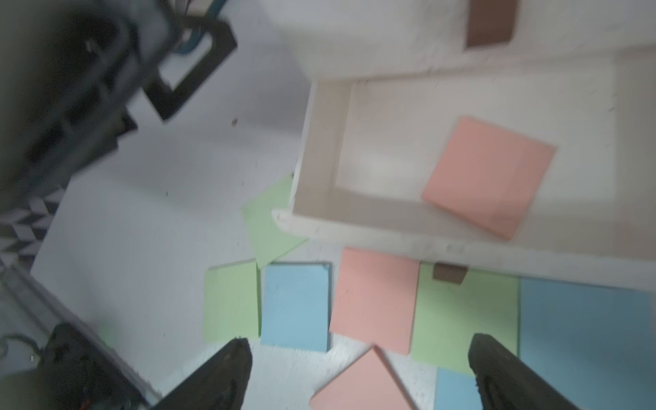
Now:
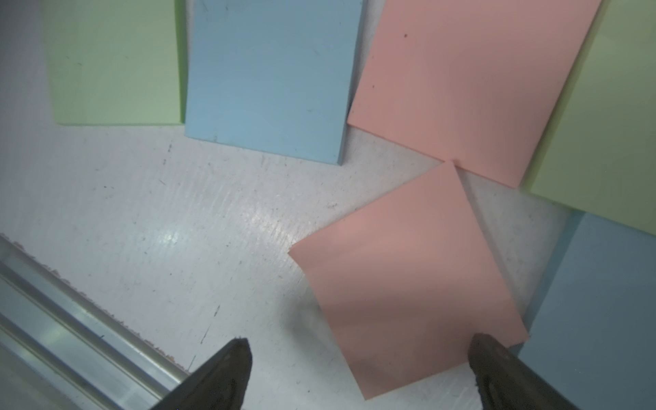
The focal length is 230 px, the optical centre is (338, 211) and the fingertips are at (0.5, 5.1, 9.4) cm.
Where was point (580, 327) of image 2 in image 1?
out of view
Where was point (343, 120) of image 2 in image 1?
[327, 330]
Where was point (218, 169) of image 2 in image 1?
[275, 357]
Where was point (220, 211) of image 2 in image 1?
[276, 379]
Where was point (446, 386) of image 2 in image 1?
out of view
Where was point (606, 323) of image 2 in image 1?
out of view
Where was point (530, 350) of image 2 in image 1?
out of view
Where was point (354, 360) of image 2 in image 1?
out of view
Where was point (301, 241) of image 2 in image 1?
[315, 395]
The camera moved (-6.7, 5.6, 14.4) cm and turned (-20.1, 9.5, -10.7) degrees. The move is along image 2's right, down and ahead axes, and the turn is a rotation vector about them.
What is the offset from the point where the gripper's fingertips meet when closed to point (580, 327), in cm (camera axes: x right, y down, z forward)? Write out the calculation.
Match in image 1: out of view, so can't triangulate
Depth by eye ≈ 9.3 cm
Right of the camera ≈ 9.9 cm
Down from the camera ≈ 4.4 cm
From the fingertips = (right, down, depth) − fingertips = (9.9, 4.4, 9.3) − (0.5, 5.1, 9.4) = (9.4, -0.7, -0.1) cm
Would the fingertips close on that exact spot? no
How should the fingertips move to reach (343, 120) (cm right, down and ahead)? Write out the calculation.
Match in image 1: (327, 330)
Lens distortion: small, but non-square pixels can throw off triangulation
Depth by eye ≈ 10.2 cm
Right of the camera ≈ 0.2 cm
Down from the camera ≈ -3.8 cm
From the fingertips = (right, down, depth) − fingertips = (0.2, -3.8, 10.2) − (0.5, 5.1, 9.4) = (-0.3, -8.9, 0.8) cm
Would the fingertips close on that exact spot? no
